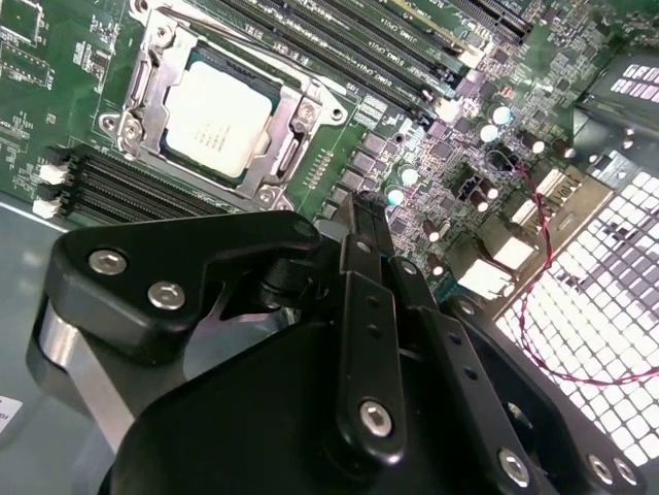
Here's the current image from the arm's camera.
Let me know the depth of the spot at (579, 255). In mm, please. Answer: Approximately 253 millimeters
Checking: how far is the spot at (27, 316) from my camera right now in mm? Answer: Approximately 169 millimeters
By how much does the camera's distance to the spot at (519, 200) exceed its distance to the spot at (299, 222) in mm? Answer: Approximately 85 millimeters
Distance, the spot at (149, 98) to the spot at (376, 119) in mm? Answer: Approximately 104 millimeters
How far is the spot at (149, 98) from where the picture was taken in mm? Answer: Approximately 182 millimeters
